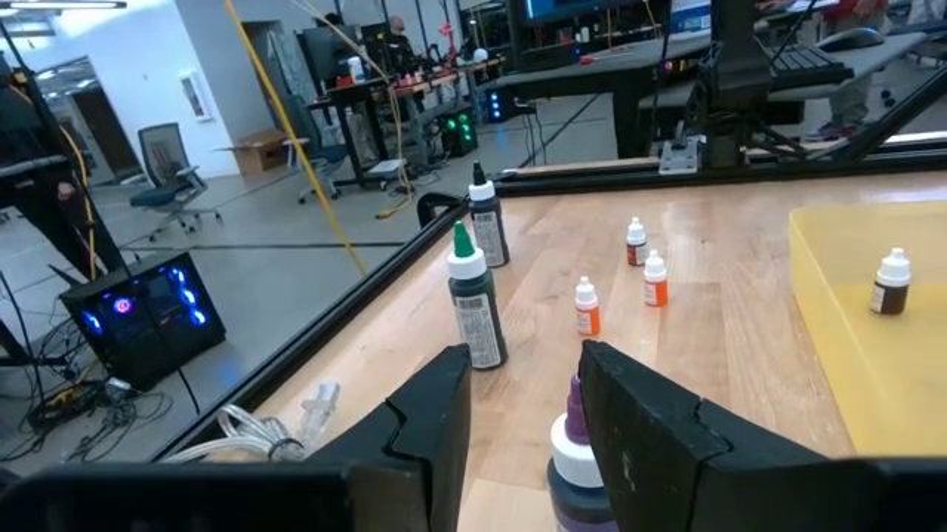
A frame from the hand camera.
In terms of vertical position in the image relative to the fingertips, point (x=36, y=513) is further down.
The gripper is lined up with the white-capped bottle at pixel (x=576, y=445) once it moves 3.4 centimeters to the right and 9.1 centimeters down.
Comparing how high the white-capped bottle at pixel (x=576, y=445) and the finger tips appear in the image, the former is lower.
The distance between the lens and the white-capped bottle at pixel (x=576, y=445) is 21.3 centimeters.
